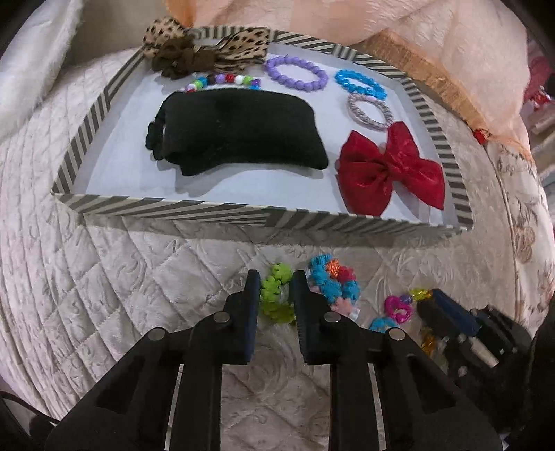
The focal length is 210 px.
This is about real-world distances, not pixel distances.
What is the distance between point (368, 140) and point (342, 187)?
0.139ft

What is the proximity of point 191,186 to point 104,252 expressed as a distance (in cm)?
7.8

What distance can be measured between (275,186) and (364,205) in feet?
0.209

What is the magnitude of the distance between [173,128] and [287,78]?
0.450 feet

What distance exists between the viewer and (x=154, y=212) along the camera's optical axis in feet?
0.351

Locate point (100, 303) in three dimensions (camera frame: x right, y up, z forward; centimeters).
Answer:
(-11.5, -5.0, 10.0)

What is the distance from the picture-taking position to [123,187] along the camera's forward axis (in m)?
0.123

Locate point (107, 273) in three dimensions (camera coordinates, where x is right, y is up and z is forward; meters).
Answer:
(-0.111, -0.031, 0.108)

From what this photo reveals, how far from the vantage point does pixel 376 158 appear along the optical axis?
0.463 feet

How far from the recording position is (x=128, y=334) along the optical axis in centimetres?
9.8

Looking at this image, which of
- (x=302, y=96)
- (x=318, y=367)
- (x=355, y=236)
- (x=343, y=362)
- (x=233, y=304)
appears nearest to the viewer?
(x=343, y=362)

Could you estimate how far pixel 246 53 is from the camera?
0.533 feet

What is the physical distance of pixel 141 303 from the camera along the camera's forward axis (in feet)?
0.351

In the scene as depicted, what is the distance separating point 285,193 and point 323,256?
1.91 inches

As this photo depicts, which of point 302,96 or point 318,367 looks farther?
point 302,96

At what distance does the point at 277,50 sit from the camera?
19.2 centimetres

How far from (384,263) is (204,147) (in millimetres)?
144

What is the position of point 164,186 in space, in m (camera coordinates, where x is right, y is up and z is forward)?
(-0.074, 0.028, 0.129)

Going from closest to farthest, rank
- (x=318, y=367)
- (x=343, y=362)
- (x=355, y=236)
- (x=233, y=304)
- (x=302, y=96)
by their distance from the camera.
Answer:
1. (x=343, y=362)
2. (x=233, y=304)
3. (x=318, y=367)
4. (x=355, y=236)
5. (x=302, y=96)

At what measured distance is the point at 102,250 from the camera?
0.365 feet

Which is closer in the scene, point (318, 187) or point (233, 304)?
point (233, 304)

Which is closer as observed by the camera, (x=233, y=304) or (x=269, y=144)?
(x=233, y=304)

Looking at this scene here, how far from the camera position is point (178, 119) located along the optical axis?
3.95 inches
